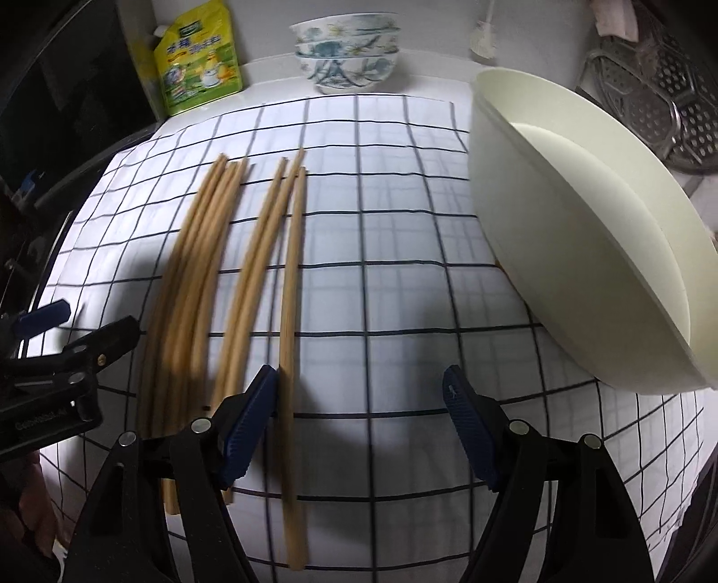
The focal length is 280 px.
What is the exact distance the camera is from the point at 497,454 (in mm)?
65

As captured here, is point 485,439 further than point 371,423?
No

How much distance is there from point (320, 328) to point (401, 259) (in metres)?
0.058

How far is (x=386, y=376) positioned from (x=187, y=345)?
0.341ft

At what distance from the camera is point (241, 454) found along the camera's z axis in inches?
2.83

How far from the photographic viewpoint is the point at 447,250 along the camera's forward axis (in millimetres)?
152

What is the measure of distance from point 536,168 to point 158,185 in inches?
10.99

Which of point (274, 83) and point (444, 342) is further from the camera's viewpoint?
point (274, 83)

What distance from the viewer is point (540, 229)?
92 mm

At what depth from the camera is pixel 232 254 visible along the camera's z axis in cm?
15.1

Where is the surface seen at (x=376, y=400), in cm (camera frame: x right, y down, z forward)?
(0.7, 4.2, 11.8)

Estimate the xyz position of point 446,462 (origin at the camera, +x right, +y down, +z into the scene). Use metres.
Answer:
(0.039, 0.070, 0.105)

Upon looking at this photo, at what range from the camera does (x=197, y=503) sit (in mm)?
43

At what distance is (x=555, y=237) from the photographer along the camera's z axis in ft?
0.277

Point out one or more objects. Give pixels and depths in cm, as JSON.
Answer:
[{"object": "large cream bowl", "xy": [584, 247], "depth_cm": 7.2}, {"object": "single chopstick", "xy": [290, 314], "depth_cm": 13.3}]

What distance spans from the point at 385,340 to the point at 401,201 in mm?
93

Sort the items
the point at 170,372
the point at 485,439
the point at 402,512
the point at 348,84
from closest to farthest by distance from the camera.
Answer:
the point at 485,439, the point at 402,512, the point at 170,372, the point at 348,84

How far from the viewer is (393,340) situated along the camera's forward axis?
0.130 meters
